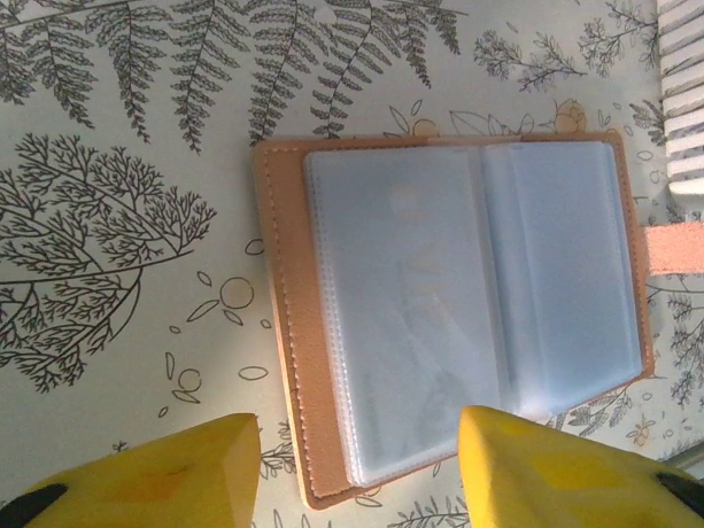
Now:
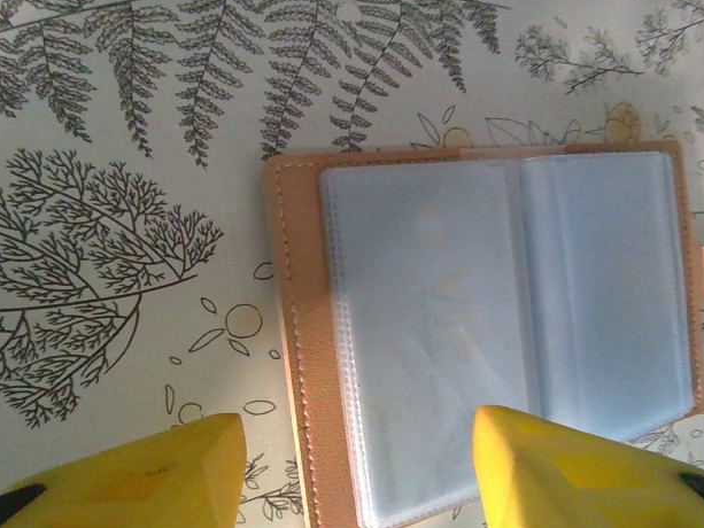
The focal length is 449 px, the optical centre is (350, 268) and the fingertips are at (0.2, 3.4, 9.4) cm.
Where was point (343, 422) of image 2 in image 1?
[331, 383]
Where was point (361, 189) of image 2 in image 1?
[341, 171]
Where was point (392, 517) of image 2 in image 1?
[378, 470]
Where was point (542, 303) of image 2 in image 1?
[506, 276]
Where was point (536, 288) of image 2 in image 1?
[501, 263]
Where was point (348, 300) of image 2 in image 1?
[333, 270]
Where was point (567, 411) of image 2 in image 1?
[532, 374]
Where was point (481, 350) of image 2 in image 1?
[454, 317]
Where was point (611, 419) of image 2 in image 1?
[570, 383]
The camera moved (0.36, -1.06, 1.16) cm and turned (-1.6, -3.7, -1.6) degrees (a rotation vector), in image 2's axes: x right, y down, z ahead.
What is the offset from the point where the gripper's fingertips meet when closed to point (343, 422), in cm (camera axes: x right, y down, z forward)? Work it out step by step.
Same point in image 1: (331, 383)
Lens distortion: small
Corrected for the turn = (331, 383) rotated by (1.6, 3.7, 1.6) degrees = (357, 369)
Parallax in y = 369 - 422 = -53 px
Pixels from centre = 369 - 268 = 101 px
Depth = (focal length * move down - pixels from centre * move ahead) / parallax = (449 * (-1.06) - 101 * 1.16) / (-53) = (-475.94 - 117.16) / (-53) = -593.1 / (-53) = 11.2 cm
Right of the camera = (x - centre x) * depth / focal length = (343 - 350) * 11.2 / 449 = -0.2 cm
Down from the camera = (y - centre y) * depth / focal length = (422 - 268) * 11.2 / 449 = 3.8 cm
From the fingertips = (right, down, depth) - fingertips = (-0.2, 3.8, 11.2) - (0.2, 3.4, 9.4) = (-0.4, 0.4, 1.8) cm
Between the fingers? maybe
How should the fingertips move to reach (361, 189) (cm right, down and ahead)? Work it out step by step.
Same point in image 1: (341, 171)
Lens distortion: small
Corrected for the turn = (341, 171) rotated by (1.6, 3.7, 1.6) degrees = (373, 158)
Parallax in y = 158 - 189 = -31 px
Pixels from centre = 158 - 268 = -110 px
Depth = (focal length * move down - pixels from centre * move ahead) / parallax = (449 * (-1.06) - (-110) * 1.16) / (-31) = (-475.94 - (-127.6)) / (-31) = -348.34 / (-31) = 11.2 cm
Right of the camera = (x - centre x) * depth / focal length = (361 - 350) * 11.2 / 449 = 0.3 cm
Down from the camera = (y - centre y) * depth / focal length = (189 - 268) * 11.2 / 449 = -2.0 cm
From the fingertips = (right, down, depth) - fingertips = (0.3, -2.0, 11.2) - (0.2, 3.4, 9.4) = (0.1, -5.4, 1.8) cm
Between the fingers? no
